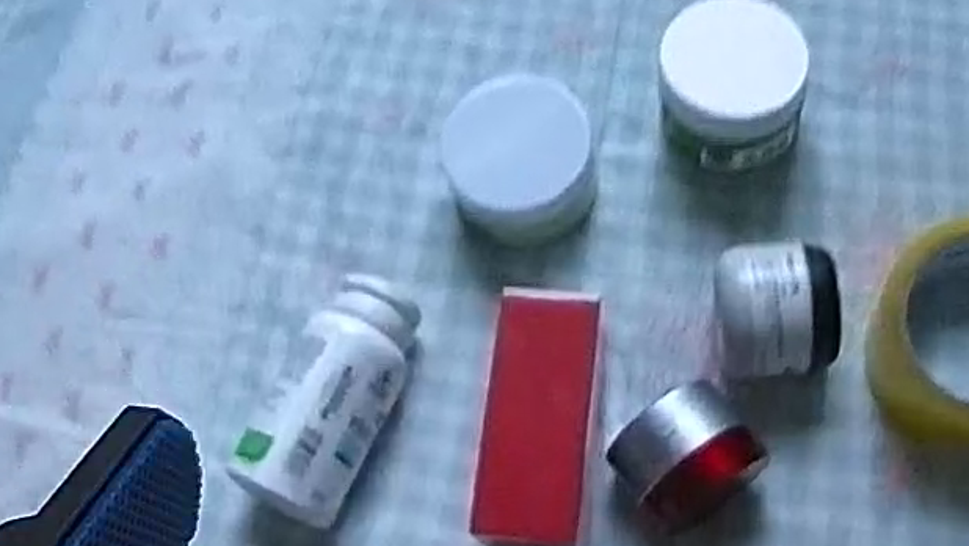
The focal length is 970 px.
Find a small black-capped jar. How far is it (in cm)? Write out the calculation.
Pixel: (778, 309)
Endpoints: (771, 242), (781, 380)
Apparent span = √((781 − 771)² + (380 − 242)²) = 138 px
Real span ≈ 5.6 cm
Distance = focal length × real span ÷ apparent span = 970 × 5.6 ÷ 138 = 39.4 cm
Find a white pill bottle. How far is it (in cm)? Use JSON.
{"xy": [328, 404], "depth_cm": 36.5}
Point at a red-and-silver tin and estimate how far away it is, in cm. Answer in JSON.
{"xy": [689, 458], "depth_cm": 34.0}
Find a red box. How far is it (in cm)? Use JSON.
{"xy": [540, 435], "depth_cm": 35.6}
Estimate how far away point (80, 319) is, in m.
0.430
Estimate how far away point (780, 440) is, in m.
0.388
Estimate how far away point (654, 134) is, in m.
0.469
